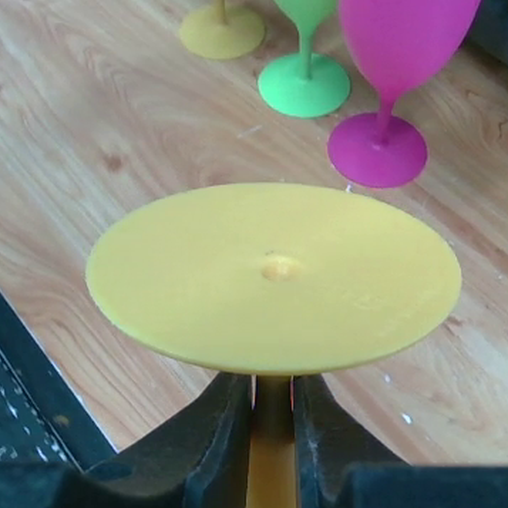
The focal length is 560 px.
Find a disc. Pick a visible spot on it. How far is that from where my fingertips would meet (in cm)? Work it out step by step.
Where the fingertips would meet: at (273, 371), depth ~ 14.9 cm
Disc: at (252, 279), depth ~ 11.0 cm
Forward = object depth - fingertip depth = 11.0 - 14.9 = -3.9 cm
Right of the fingertips ~ -0.2 cm
Down from the fingertips ~ -2.3 cm
Straight-line distance = sqrt(forward**2 + right**2 + down**2) = sqrt((-3.9)**2 + (-0.2)**2 + (-2.3)**2) = 4.5 cm
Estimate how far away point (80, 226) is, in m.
0.38
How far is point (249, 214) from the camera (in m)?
0.13
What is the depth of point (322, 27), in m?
0.48
